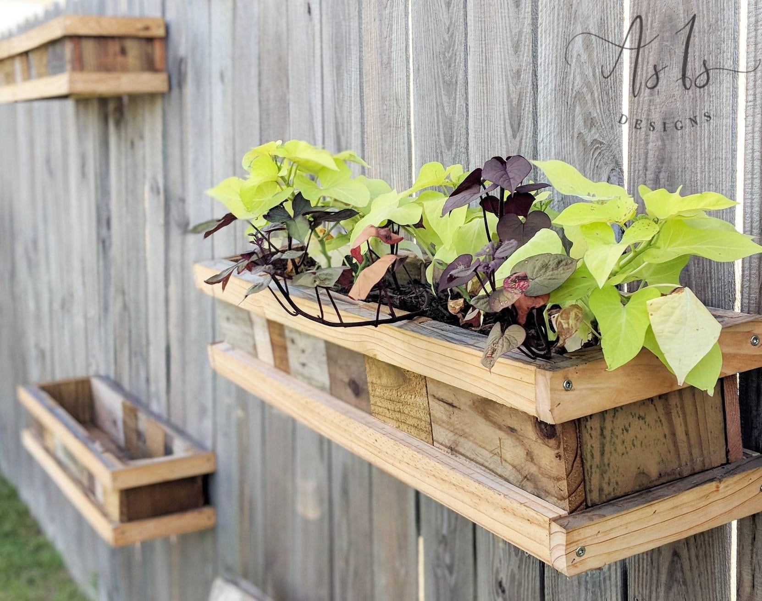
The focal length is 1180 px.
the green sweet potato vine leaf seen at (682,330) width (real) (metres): 0.07
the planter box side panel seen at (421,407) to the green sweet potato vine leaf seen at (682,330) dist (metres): 0.36
